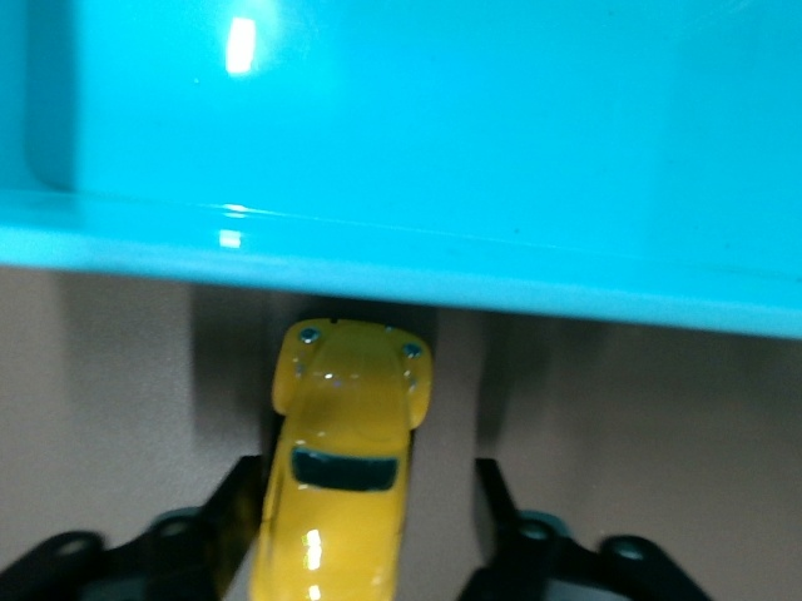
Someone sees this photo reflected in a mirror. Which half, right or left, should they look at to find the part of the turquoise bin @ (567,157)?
Left.

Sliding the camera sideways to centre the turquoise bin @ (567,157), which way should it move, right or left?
Right.

